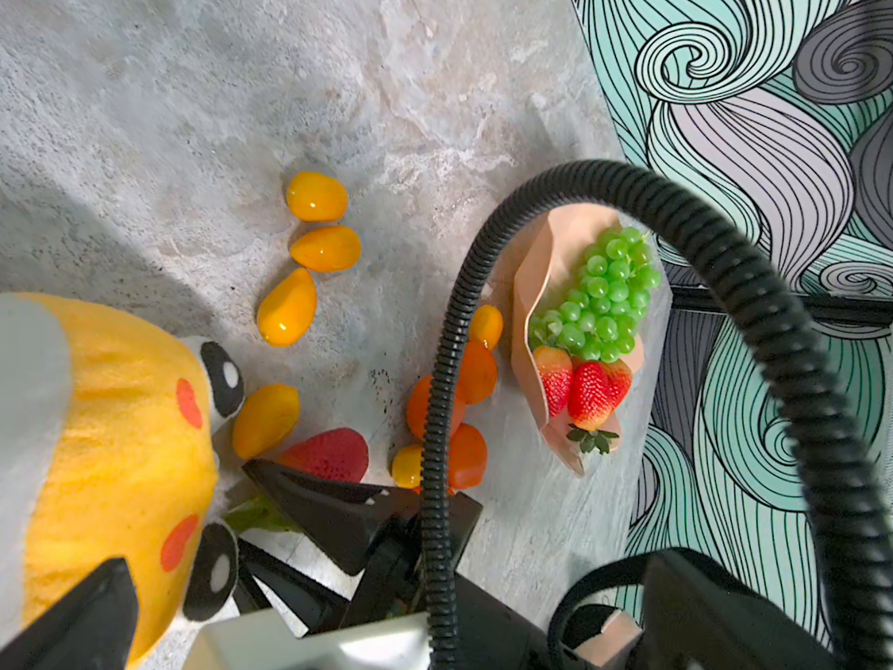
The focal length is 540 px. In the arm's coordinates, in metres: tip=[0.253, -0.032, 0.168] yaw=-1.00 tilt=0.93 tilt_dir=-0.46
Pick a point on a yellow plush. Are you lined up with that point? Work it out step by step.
Yellow plush: at (55, 429)
Going straight down, the gripper lands at: (159, 464)
Error right in the picture ≈ -0.024 m
Error up in the picture ≈ 0.014 m
Picture right, in the arm's axes = (cos(yaw), sin(yaw)) = (cos(-1.00), sin(-1.00)) = (0.540, -0.841)
Picture up, in the arm's axes = (-sin(yaw), cos(yaw)) = (0.841, 0.540)
Move = error right * picture right + error up * picture up = -0.024 * (0.540, -0.841) + 0.014 * (0.841, 0.540) = (-0.001, 0.028) m
Goal = tip + move = (0.253, -0.032) + (-0.001, 0.028) = (0.252, -0.004) m
Length of the move = sqrt((-0.001)^2 + 0.028^2) = 0.028 m
Lined up (within 0.02 m)? 0.028 >= 0.02, so no
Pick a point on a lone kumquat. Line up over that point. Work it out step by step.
Lone kumquat: at (265, 421)
Going straight down, the gripper lands at: (159, 464)
Error right in the picture ≈ 0.082 m
Error up in the picture ≈ -0.019 m (as if seen from straight overhead; perspective puts the point's pixel above the landing spot)
Picture right, in the arm's axes = (cos(yaw), sin(yaw)) = (cos(-1.00), sin(-1.00)) = (0.540, -0.841)
Picture up, in the arm's axes = (-sin(yaw), cos(yaw)) = (0.841, 0.540)
Move = error right * picture right + error up * picture up = 0.082 * (0.540, -0.841) + (-0.019) * (0.841, 0.540) = (0.028, -0.079) m
Goal = tip + move = (0.253, -0.032) + (0.028, -0.079) = (0.281, -0.111) m
Length of the move = sqrt(0.028^2 + (-0.079)^2) = 0.084 m
Lined up before the move (within 0.02 m)? 0.084 >= 0.02, so no
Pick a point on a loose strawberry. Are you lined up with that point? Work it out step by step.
Loose strawberry: at (330, 452)
Going straight down, the gripper lands at: (159, 464)
Error right in the picture ≈ 0.118 m
Error up in the picture ≈ -0.042 m (as if seen from straight overhead; perspective puts the point's pixel above the landing spot)
Picture right, in the arm's axes = (cos(yaw), sin(yaw)) = (cos(-1.00), sin(-1.00)) = (0.540, -0.841)
Picture up, in the arm's axes = (-sin(yaw), cos(yaw)) = (0.841, 0.540)
Move = error right * picture right + error up * picture up = 0.118 * (0.540, -0.841) + (-0.042) * (0.841, 0.540) = (0.028, -0.122) m
Goal = tip + move = (0.253, -0.032) + (0.028, -0.122) = (0.281, -0.154) m
Length of the move = sqrt(0.028^2 + (-0.122)^2) = 0.125 m
Lined up (within 0.02 m)? 0.125 >= 0.02, so no
